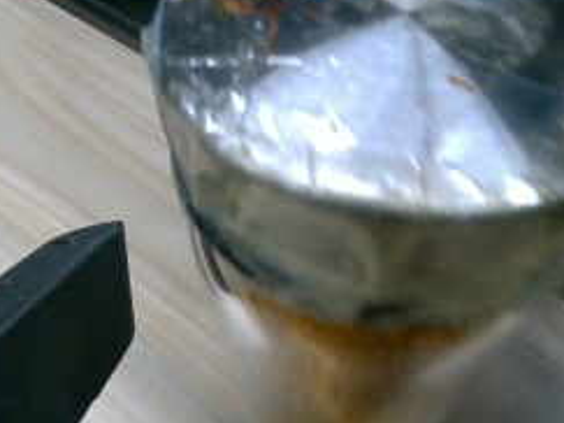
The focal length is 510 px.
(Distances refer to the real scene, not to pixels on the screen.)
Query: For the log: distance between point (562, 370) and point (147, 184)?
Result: Point (562, 370) and point (147, 184) are 0.150 metres apart.
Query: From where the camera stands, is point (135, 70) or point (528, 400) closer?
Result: Comparing point (135, 70) and point (528, 400), the smaller distance from the camera belongs to point (528, 400).
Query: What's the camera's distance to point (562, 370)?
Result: Point (562, 370) lies at roughly 0.134 metres from the camera.
